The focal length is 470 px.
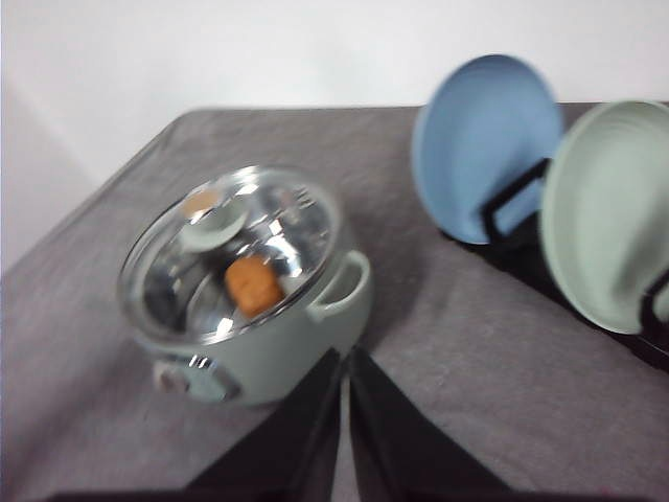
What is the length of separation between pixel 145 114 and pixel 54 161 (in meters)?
0.469

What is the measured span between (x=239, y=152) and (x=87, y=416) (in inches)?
20.42

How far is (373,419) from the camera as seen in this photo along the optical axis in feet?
0.282

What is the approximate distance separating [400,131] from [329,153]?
0.124 m

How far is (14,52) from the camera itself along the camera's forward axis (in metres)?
1.253

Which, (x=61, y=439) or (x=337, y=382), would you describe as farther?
(x=61, y=439)

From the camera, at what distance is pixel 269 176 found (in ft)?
1.745

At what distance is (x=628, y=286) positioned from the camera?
1.434ft

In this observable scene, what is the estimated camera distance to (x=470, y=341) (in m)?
0.480

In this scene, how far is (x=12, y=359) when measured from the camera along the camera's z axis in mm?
663

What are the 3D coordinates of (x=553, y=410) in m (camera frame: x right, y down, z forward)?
(0.182, 0.140, 0.413)

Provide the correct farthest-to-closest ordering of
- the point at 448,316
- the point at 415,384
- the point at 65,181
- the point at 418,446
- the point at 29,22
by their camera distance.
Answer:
the point at 65,181 → the point at 29,22 → the point at 448,316 → the point at 415,384 → the point at 418,446

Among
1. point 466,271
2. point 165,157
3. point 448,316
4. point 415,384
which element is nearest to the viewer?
point 415,384

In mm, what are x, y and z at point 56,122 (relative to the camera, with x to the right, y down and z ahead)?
(-852, -376, 1411)

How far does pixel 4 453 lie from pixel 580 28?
895mm

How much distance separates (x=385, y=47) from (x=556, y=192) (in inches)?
19.66

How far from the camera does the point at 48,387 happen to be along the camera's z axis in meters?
0.605

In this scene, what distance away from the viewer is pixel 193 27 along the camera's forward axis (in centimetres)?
93.1

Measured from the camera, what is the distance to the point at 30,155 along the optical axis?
4.581 ft

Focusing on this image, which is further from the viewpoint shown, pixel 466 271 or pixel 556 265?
pixel 466 271

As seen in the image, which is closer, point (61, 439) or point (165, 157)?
point (61, 439)

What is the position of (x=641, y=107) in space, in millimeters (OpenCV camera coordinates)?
(254, -121, 405)

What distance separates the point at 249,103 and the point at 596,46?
2.151 feet
